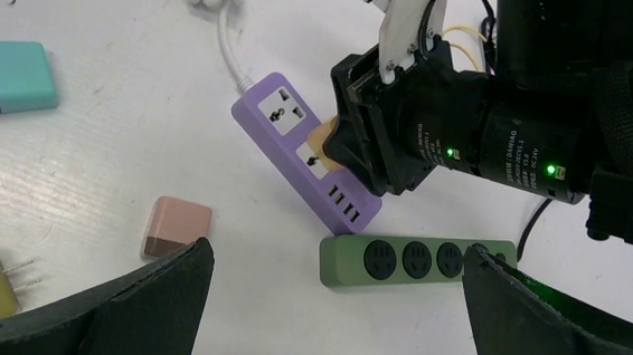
in the photo, does the green power strip have to go down or up to get to the teal adapter? up
To narrow the gripper's gap from the teal adapter, is a move to the left or to the right needed? left
With the green power strip as reference, answer right or left: where is the teal adapter in the image? left
gripper goes 10 inches forward, fingertips short of the teal adapter? Yes or no? no
